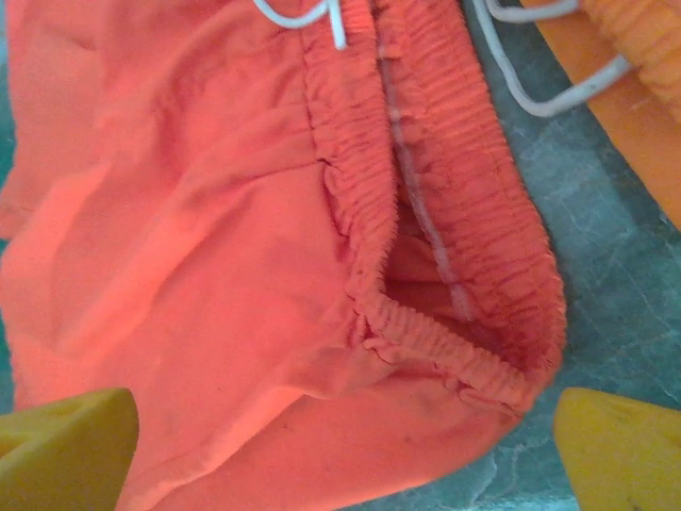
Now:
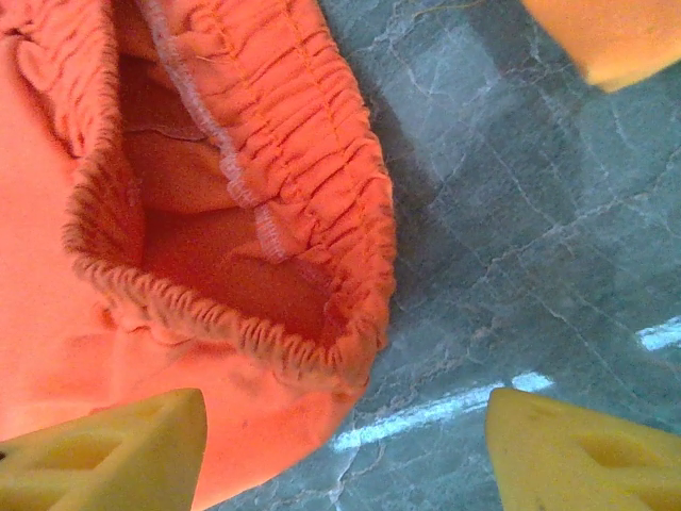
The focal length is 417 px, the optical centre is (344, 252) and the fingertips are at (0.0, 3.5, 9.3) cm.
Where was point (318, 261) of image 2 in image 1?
[496, 326]
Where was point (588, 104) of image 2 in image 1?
out of view
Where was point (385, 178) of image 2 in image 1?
[559, 280]
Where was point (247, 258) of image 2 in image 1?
[443, 316]
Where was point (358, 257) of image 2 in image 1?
[535, 325]
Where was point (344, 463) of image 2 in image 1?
[479, 487]
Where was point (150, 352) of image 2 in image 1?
[374, 366]
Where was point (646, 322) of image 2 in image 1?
out of view
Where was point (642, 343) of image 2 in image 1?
out of view
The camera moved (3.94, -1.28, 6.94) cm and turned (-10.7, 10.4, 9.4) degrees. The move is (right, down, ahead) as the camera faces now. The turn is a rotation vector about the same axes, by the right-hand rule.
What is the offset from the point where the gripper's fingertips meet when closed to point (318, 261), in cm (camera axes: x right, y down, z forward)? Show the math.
In image 1: (496, 326)
Lens distortion: small
With the camera's turn undone = (496, 326) rotated by (10.7, -10.4, -9.4) degrees = (417, 228)
Parallax in x = 417 - 318 = 99 px
Pixels from centre = 417 - 344 = 73 px
Depth = (focal length × move right - pixels from centre × move ahead) / parallax = (417 × 3.94 - 73 × 6.94) / 99 = (1642.98 - 506.62) / 99 = 1136.36 / 99 = 11.5 cm
Right of the camera = (x - centre x) × depth / focal length = (318 - 344) × 11.5 / 417 = -0.7 cm
Down from the camera = (y - centre y) × depth / focal length = (261 - 252) × 11.5 / 417 = 0.2 cm
Offset = (right, down, depth) - fingertips = (-0.7, 0.2, 11.5) - (0.0, 3.5, 9.3) = (-0.7, -3.3, 2.2) cm
Between the fingers? no
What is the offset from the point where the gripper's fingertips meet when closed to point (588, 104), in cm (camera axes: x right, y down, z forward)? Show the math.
In image 1: out of view, so can't triangulate
Depth ≈ 9.8 cm
Right of the camera = (x - centre x) × depth / focal length = (588 - 344) × 9.8 / 417 = 5.7 cm
Down from the camera = (y - centre y) × depth / focal length = (104 - 252) × 9.8 / 417 = -3.5 cm
Offset = (right, down, depth) - fingertips = (5.7, -3.5, 9.8) - (0.0, 3.5, 9.3) = (5.7, -7.0, 0.5) cm
Between the fingers? no
